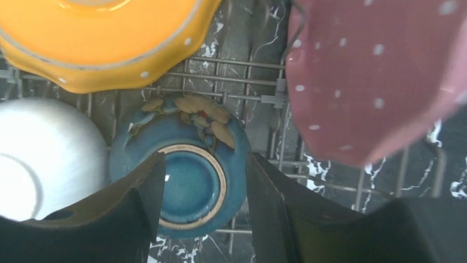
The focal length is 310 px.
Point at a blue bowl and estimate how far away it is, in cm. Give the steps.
Pixel: (182, 126)
Edges: (138, 111), (234, 214)
Apparent size = √((234 - 138)² + (214 - 111)²) = 141 px
Physical size ≈ 10.5 cm
Depth = focal length × physical size / apparent size = 310 × 10.5 / 141 = 23.1 cm
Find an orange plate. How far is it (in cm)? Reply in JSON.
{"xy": [95, 13], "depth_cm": 21.1}
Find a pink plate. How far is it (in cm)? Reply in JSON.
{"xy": [400, 39], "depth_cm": 13.6}
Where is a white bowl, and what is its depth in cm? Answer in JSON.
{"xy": [27, 165], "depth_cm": 20.1}
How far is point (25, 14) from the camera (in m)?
0.205
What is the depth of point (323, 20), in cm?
23.5
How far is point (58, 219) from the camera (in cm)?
6.9
